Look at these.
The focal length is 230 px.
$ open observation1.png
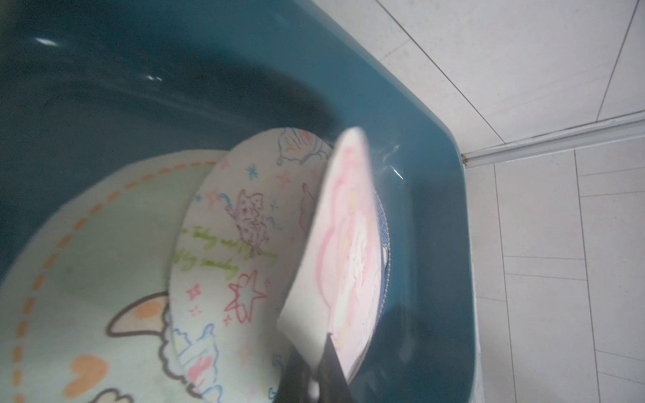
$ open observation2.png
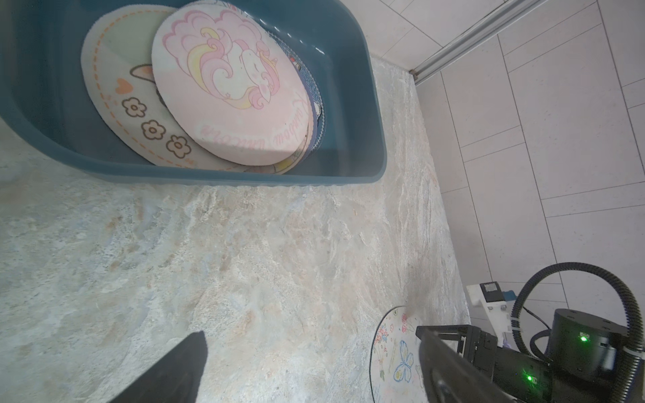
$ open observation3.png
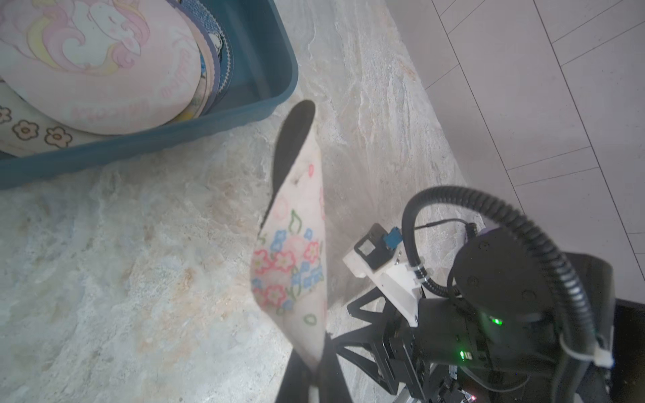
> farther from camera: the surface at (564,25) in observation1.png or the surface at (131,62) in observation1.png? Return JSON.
{"answer": "surface at (564,25) in observation1.png"}
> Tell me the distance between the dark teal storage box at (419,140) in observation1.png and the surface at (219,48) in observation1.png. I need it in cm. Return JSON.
{"answer_cm": 18.6}
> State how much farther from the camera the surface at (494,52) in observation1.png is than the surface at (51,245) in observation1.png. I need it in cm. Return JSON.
{"answer_cm": 11.3}
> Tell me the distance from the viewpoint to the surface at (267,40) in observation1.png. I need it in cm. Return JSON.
{"answer_cm": 10.8}
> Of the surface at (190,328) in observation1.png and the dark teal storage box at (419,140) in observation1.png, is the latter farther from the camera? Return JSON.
{"answer": true}
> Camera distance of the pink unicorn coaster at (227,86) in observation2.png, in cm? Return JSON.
{"answer_cm": 24.8}
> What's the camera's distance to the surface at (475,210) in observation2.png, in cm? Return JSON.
{"answer_cm": 58.4}
